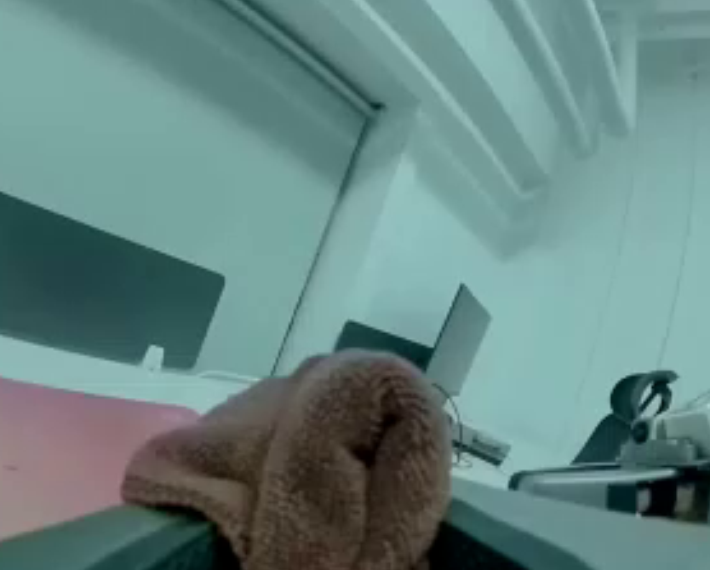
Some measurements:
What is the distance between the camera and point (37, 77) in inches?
approximately 26.7 inches
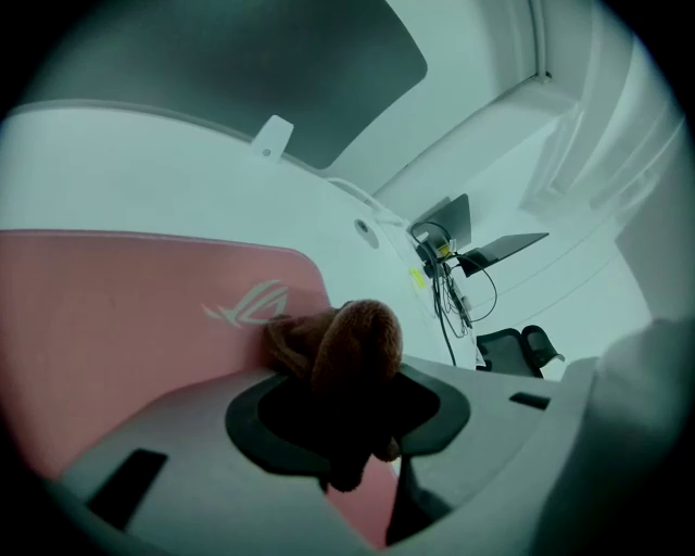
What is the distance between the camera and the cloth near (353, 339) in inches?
approximately 2.8 inches
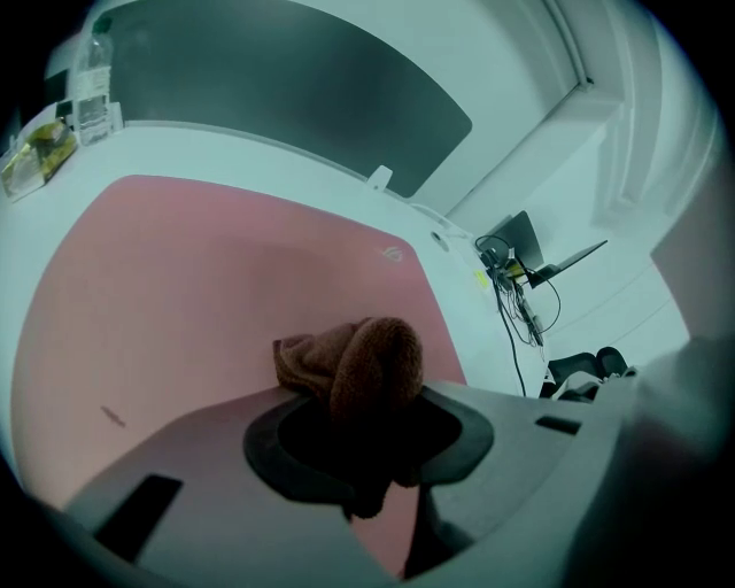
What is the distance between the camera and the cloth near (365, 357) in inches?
approximately 2.7 inches
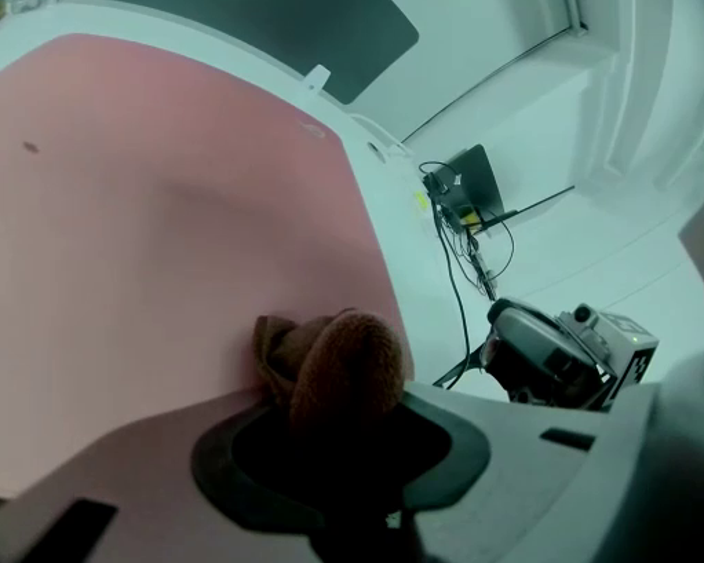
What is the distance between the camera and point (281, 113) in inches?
approximately 8.8 inches
